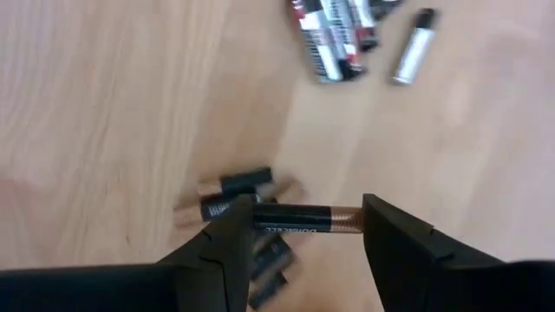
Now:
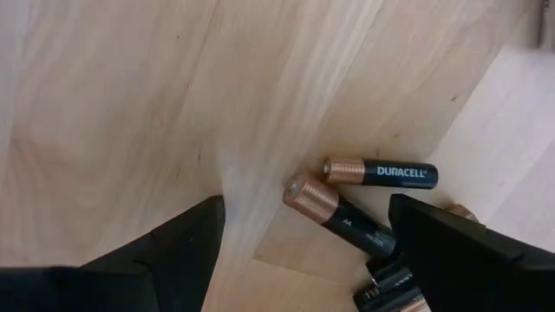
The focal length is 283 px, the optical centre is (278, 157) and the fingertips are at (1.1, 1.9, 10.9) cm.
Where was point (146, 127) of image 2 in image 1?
[81, 166]
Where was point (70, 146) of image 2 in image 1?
[36, 174]
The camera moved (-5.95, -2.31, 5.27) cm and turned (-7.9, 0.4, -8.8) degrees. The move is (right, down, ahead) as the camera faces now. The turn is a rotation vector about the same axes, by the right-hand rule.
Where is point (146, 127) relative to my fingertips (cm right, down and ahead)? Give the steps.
Match in image 1: (81, 166)
Lens distortion: small
Without the rotation = (81, 166) rotated by (7.9, -0.4, 8.8) degrees = (80, 96)
Disparity in x = 80 - 146 = -66 px
Pixels from centre = 80 - 278 = -198 px
Depth = (focal length * move right - pixels from centre * move ahead) / disparity = (283 * (-5.95) - (-198) * 5.27) / (-66) = (-1683.85 - (-1043.46)) / (-66) = -640.39 / (-66) = 9.7 cm
Right of the camera = (x - centre x) * depth / focal length = (146 - 278) * 9.7 / 283 = -4.5 cm
Down from the camera = (y - centre y) * depth / focal length = (127 - 157) * 9.7 / 283 = -1.0 cm
Offset = (right, down, depth) - fingertips = (-4.5, -1.0, 9.7) - (1.1, 1.9, 10.9) = (-5.6, -2.9, -1.2) cm
Is that point where the fingertips would close? no
